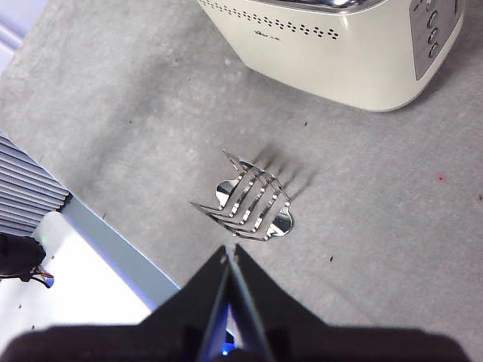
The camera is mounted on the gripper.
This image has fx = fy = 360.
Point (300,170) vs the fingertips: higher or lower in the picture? Higher
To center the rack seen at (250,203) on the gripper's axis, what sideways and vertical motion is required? 24 mm to the right / 113 mm down
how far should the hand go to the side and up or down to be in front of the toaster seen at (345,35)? 89 mm to the right / 76 mm up
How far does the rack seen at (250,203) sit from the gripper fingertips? Approx. 326 mm
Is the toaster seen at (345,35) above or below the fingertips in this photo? Above
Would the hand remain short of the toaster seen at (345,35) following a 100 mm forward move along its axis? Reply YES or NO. YES
